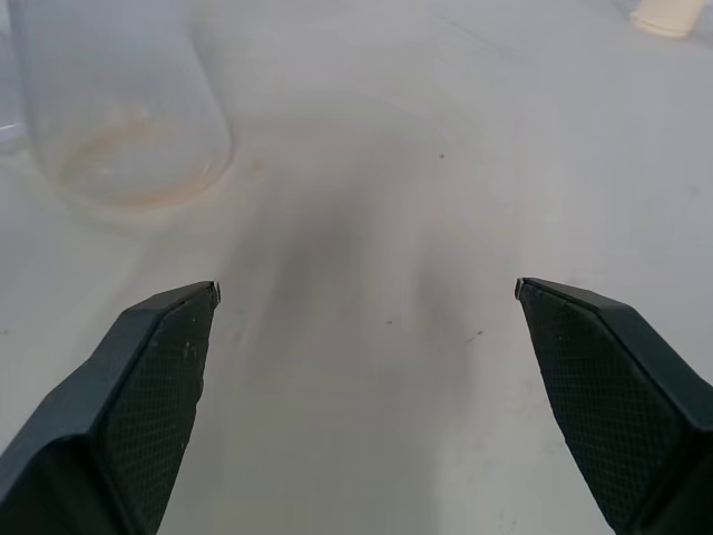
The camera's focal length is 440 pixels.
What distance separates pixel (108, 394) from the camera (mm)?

Approx. 59 mm

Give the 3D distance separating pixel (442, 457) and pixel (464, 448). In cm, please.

Approx. 0.8 cm

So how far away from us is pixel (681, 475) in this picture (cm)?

Approx. 5.8 cm

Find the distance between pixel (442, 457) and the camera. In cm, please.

Approx. 14.8 cm

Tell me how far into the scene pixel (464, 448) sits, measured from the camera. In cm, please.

Approx. 15.0 cm

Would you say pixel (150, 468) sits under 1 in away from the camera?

No

